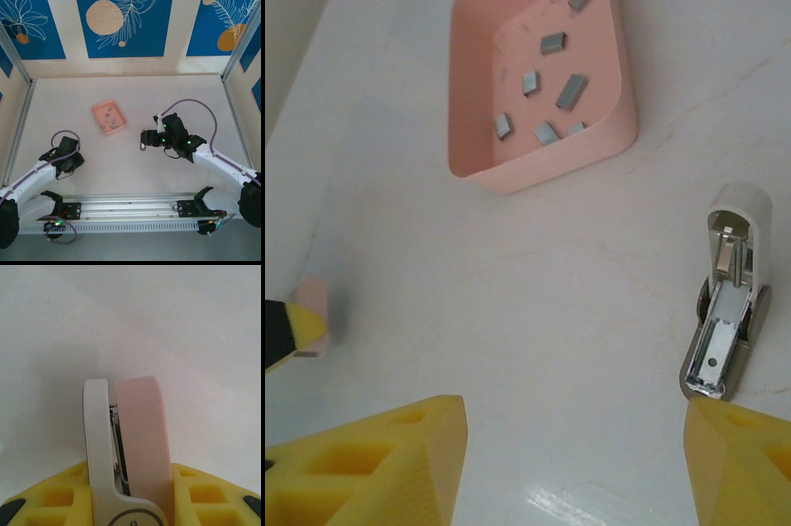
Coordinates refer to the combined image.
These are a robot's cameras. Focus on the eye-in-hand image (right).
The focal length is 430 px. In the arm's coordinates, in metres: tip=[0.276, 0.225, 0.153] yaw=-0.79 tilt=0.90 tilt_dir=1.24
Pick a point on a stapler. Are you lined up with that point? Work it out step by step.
Stapler: at (728, 312)
Spot straight below the gripper: (714, 407)
Offset right in the image: about 0.015 m
Offset up in the image: about 0.042 m
Image right, in the arm's axes = (cos(yaw), sin(yaw)) = (cos(-0.79), sin(-0.79)) = (0.704, -0.710)
Image up, in the arm's axes = (-sin(yaw), cos(yaw)) = (0.710, 0.704)
Move = offset right * image right + offset up * image up = 0.015 * (0.704, -0.710) + 0.042 * (0.710, 0.704) = (0.040, 0.019) m
Goal = tip + move = (0.276, 0.225) + (0.040, 0.019) = (0.316, 0.244) m
Distance to move = sqrt(0.040^2 + 0.019^2) = 0.044 m
Lined up (within 0.02 m)? 0.044 >= 0.02, so no
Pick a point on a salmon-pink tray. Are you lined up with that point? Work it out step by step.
Salmon-pink tray: at (551, 166)
Spot straight below the gripper: (714, 407)
Offset right in the image: about -0.084 m
Offset up in the image: about 0.147 m
Image right, in the arm's axes = (cos(yaw), sin(yaw)) = (cos(-0.79), sin(-0.79)) = (0.704, -0.710)
Image up, in the arm's axes = (-sin(yaw), cos(yaw)) = (0.710, 0.704)
Move = offset right * image right + offset up * image up = -0.084 * (0.704, -0.710) + 0.147 * (0.710, 0.704) = (0.045, 0.163) m
Goal = tip + move = (0.276, 0.225) + (0.045, 0.163) = (0.321, 0.388) m
Distance to move = sqrt(0.045^2 + 0.163^2) = 0.169 m
Lined up (within 0.02 m)? 0.169 >= 0.02, so no
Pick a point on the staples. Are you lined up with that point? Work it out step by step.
Staples: at (572, 91)
Spot straight below the gripper: (714, 407)
Offset right in the image: about -0.075 m
Offset up in the image: about 0.211 m
Image right, in the arm's axes = (cos(yaw), sin(yaw)) = (cos(-0.79), sin(-0.79)) = (0.704, -0.710)
Image up, in the arm's axes = (-sin(yaw), cos(yaw)) = (0.710, 0.704)
Move = offset right * image right + offset up * image up = -0.075 * (0.704, -0.710) + 0.211 * (0.710, 0.704) = (0.097, 0.202) m
Goal = tip + move = (0.276, 0.225) + (0.097, 0.202) = (0.373, 0.427) m
Distance to move = sqrt(0.097^2 + 0.202^2) = 0.224 m
Lined up (within 0.02 m)? 0.224 >= 0.02, so no
